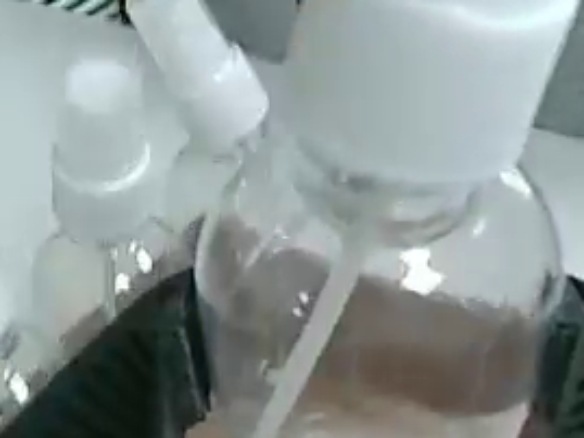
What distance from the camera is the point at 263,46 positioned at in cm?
54.4

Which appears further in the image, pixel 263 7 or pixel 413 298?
pixel 263 7

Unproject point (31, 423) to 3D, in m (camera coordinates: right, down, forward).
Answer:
(-0.026, 0.020, 0.103)

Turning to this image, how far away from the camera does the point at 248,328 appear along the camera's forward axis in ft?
0.394

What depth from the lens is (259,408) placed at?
127 millimetres

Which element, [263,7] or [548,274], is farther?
[263,7]

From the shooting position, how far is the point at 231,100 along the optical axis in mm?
262

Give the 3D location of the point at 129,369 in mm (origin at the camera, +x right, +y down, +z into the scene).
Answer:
(-18, 17, 114)

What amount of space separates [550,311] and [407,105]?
0.044 m

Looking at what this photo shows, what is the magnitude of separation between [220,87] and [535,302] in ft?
0.509

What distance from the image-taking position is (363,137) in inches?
3.79

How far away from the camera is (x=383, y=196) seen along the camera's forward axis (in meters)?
0.103

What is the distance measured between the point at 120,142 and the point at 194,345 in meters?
0.107

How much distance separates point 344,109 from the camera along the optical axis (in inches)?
3.76

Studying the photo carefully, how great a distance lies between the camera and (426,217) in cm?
10.5

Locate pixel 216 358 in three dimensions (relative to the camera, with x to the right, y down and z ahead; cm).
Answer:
(-1.0, 1.8, 12.7)

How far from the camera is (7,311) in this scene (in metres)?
0.214

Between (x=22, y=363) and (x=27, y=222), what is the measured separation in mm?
187

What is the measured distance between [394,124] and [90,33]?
46.1 centimetres

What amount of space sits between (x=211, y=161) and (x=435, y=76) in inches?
7.20

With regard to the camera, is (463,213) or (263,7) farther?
(263,7)
